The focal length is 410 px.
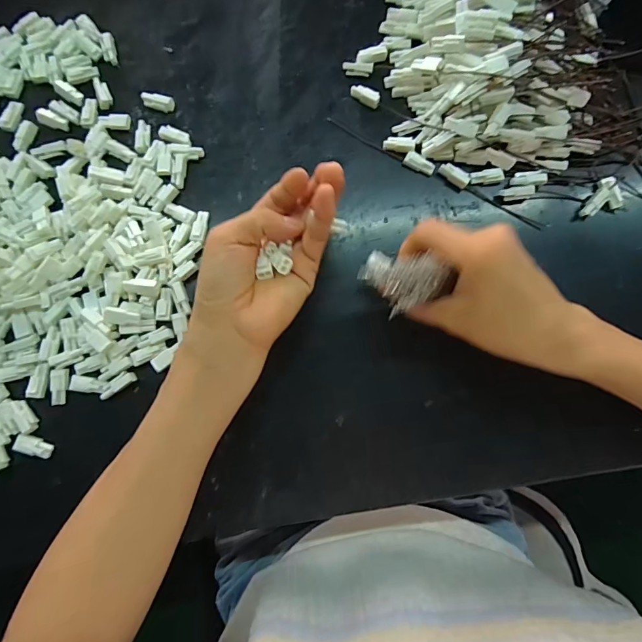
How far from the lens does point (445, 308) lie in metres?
0.252

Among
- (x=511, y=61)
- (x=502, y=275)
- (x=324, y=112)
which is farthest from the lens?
(x=324, y=112)

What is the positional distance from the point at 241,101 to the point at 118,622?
378mm

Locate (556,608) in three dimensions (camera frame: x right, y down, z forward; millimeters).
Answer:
(153, 186, 285)

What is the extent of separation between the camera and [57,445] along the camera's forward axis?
0.995ft

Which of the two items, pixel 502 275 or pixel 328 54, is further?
pixel 328 54

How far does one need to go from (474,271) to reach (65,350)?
0.289 metres

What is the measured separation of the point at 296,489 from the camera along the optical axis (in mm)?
296

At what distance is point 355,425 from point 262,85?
28.8cm

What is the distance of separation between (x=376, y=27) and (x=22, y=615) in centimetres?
48.4

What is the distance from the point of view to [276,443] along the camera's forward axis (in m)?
0.301

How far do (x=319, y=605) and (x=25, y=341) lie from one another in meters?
0.278

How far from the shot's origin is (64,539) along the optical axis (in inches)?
9.92

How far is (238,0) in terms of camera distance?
34.6 cm

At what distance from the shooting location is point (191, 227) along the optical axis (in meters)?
0.313

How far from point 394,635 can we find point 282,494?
0.105 metres

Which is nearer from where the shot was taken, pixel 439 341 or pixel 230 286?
pixel 230 286

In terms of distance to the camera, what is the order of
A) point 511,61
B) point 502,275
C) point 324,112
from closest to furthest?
point 502,275
point 511,61
point 324,112

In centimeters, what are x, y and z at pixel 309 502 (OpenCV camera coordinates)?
(-0.8, 12.4, 29.5)

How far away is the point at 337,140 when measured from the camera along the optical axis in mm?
330

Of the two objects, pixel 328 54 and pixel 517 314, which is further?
pixel 328 54

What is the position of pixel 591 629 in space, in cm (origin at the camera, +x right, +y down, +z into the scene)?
(16.2, 18.4, 26.3)

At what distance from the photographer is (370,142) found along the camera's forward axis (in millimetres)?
328
